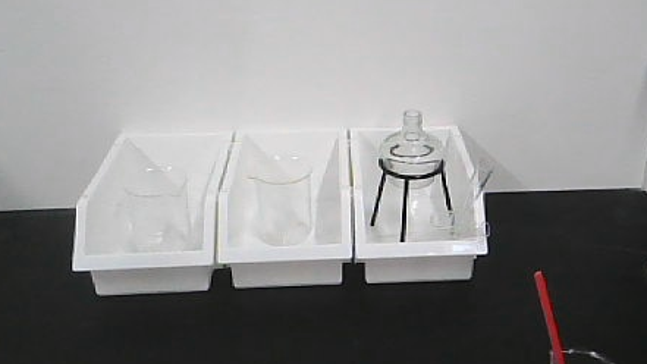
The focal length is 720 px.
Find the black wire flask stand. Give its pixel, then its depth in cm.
(404, 197), 103.8 cm
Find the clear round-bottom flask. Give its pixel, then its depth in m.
(410, 159), 0.898 m
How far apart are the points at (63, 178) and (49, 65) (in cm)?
16.7
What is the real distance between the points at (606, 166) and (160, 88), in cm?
64.9
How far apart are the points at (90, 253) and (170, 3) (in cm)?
32.9
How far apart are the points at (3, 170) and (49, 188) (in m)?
0.064
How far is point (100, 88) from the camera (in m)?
0.975
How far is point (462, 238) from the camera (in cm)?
84.1
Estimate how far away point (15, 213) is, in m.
1.035
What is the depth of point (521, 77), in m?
1.001
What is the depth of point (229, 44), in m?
0.954
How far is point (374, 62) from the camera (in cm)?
98.6
